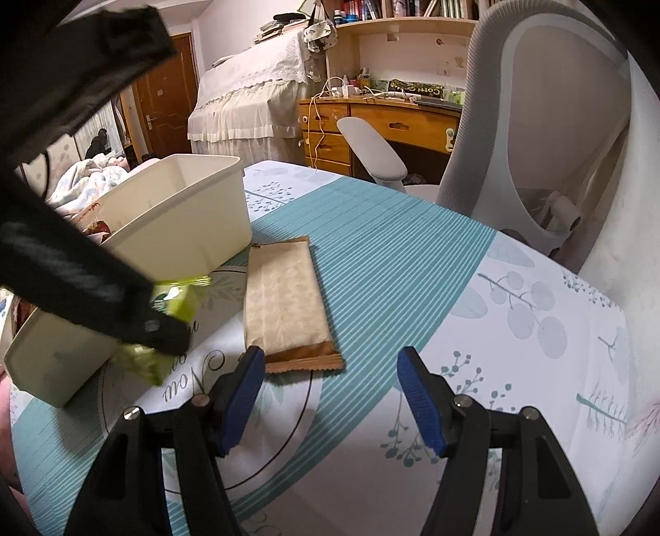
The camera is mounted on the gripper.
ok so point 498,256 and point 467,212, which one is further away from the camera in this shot point 467,212
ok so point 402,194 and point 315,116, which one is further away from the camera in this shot point 315,116
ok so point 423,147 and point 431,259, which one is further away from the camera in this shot point 423,147
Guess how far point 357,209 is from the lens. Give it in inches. 11.2
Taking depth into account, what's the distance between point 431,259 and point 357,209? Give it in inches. 4.4
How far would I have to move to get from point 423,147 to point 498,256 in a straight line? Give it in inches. 32.2
